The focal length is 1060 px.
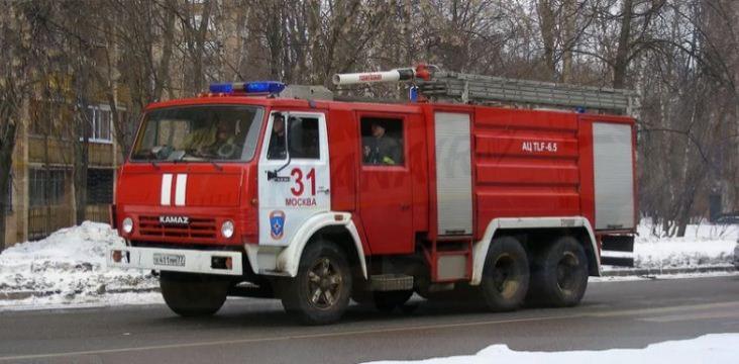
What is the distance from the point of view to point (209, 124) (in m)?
12.1

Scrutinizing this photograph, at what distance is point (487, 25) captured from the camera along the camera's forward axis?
24.6 m

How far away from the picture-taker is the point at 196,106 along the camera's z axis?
12250 mm

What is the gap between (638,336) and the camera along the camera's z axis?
38.8ft

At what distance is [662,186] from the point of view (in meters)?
47.0

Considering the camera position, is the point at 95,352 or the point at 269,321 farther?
the point at 269,321

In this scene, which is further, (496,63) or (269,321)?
(496,63)

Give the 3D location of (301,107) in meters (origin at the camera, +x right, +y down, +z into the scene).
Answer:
(-0.77, -0.84, 12.09)

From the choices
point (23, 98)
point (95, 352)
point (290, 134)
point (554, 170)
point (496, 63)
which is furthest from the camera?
point (496, 63)

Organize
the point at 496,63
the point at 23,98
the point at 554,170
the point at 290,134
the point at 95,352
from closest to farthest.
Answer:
the point at 95,352 < the point at 290,134 < the point at 554,170 < the point at 23,98 < the point at 496,63

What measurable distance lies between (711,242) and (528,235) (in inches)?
669

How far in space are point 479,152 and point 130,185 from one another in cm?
451

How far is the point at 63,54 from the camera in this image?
17812 mm

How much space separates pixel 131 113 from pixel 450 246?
400 inches

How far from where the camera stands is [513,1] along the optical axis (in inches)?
966

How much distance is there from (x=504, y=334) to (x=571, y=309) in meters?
3.31

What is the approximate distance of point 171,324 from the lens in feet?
41.1

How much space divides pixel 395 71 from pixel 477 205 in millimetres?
2074

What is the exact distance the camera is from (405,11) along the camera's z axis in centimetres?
1773

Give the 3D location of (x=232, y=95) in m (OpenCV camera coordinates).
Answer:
(-1.59, -1.00, 12.35)

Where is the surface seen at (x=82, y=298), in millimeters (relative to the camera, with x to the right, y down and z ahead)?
(-4091, 1661, 15164)

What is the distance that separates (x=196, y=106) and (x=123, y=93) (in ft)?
34.7
